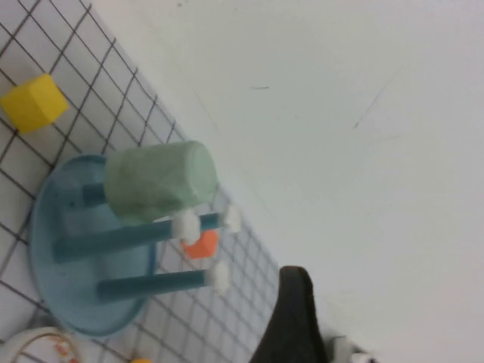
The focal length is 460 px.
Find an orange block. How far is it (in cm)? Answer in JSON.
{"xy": [204, 249], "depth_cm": 70.9}
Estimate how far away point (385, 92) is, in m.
0.651
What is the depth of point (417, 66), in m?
0.614
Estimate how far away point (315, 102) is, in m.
0.676
